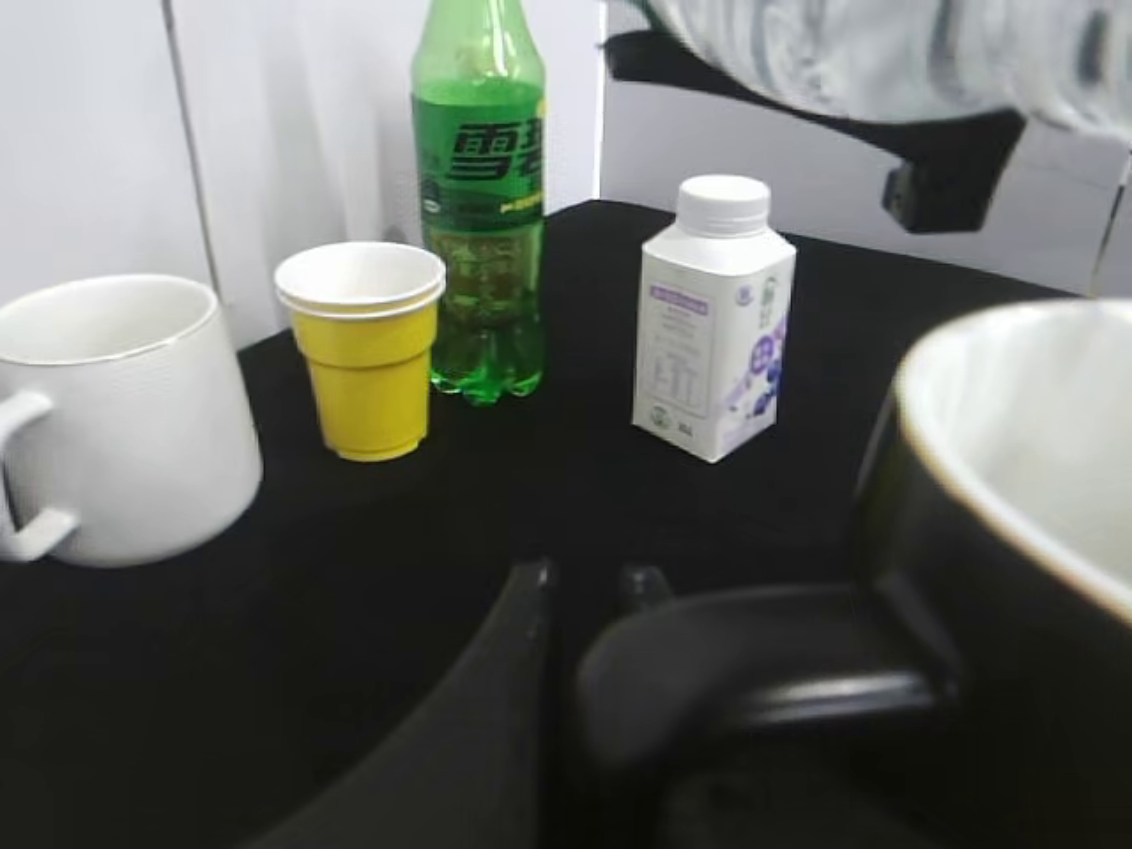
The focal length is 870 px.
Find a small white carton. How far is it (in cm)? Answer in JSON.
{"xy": [711, 319], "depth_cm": 38.0}
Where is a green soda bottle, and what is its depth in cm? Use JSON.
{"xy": [480, 197], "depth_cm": 40.0}
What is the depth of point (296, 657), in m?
0.294
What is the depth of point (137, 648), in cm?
29.6
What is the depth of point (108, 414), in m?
0.307
